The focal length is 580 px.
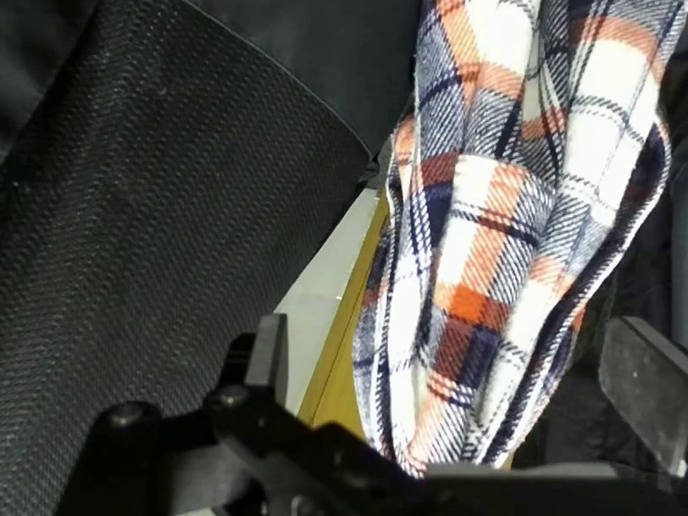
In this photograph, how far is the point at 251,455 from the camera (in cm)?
9.6

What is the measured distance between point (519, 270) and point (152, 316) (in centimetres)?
14.3

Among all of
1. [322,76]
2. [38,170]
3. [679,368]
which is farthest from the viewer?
[322,76]

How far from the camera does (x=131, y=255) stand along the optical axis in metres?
0.199

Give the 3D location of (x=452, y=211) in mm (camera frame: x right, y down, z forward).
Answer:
(44, -19, 240)

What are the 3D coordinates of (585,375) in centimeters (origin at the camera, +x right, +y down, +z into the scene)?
(13.6, 6.6, 32.9)

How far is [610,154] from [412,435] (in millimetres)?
145

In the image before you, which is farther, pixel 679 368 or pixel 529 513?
pixel 679 368

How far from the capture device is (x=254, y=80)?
0.222m

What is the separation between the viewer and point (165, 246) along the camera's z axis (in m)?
0.207

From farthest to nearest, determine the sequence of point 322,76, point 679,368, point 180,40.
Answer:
1. point 322,76
2. point 180,40
3. point 679,368

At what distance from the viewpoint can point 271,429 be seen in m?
0.102

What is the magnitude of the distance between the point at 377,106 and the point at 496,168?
0.218 feet

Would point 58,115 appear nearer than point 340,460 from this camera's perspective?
No

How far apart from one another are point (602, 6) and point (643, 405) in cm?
19.5

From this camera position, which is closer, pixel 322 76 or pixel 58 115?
pixel 58 115

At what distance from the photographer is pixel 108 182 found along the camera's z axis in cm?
19.4

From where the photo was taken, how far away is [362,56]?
0.835 feet

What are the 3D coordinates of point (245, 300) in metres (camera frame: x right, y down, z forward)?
(-0.040, 0.017, 0.234)

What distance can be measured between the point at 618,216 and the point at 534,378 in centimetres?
8.9

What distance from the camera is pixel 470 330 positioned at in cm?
22.7

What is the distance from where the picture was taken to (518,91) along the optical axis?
0.800 ft

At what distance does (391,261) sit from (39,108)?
0.162 metres
